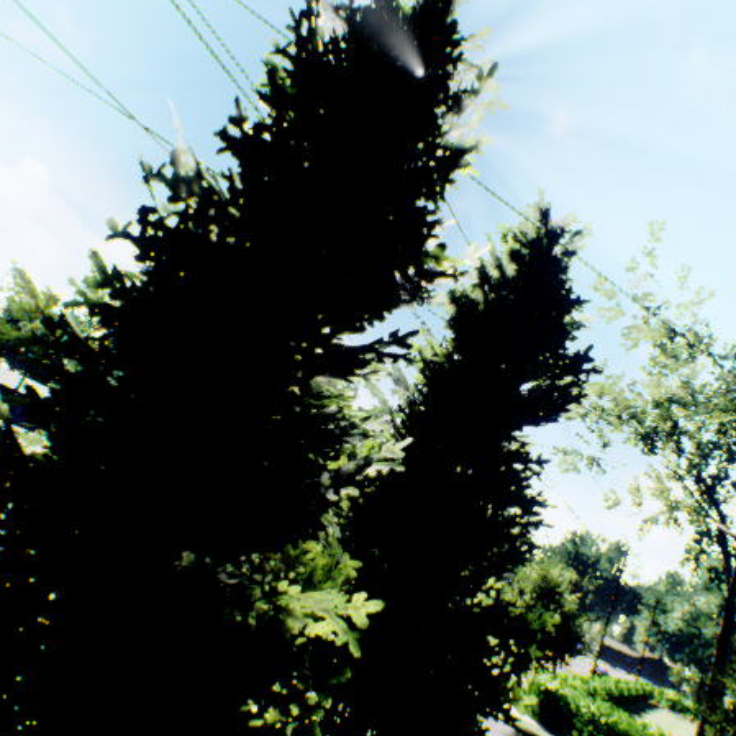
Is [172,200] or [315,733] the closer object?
[315,733]

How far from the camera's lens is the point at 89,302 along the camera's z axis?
534cm

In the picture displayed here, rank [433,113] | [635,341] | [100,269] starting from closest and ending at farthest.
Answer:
[100,269] → [433,113] → [635,341]

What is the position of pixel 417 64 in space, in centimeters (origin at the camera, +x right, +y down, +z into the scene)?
(61, -358, 643)

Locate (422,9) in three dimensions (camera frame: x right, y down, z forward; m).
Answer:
(0.73, -4.57, 6.98)

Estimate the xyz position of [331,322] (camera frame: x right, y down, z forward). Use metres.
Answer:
(-0.39, -0.52, 6.13)

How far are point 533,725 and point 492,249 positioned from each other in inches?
767

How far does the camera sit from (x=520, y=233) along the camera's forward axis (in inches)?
455

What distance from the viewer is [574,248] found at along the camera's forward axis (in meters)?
11.8

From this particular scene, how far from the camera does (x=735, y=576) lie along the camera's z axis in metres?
22.0

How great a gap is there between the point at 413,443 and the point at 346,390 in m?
3.73

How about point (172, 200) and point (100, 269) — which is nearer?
point (100, 269)

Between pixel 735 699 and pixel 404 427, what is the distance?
15826 mm

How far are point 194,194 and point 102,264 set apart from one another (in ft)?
3.91

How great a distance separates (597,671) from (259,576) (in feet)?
206

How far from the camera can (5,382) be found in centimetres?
7955

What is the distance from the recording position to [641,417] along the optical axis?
25743mm

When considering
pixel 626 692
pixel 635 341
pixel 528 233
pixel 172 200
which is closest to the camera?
pixel 172 200

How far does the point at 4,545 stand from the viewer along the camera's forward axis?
538cm

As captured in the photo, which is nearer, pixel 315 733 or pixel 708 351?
pixel 315 733

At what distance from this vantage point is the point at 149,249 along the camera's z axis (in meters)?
5.51

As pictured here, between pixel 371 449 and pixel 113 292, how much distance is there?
21.2 feet

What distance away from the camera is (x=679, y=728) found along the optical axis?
43222mm
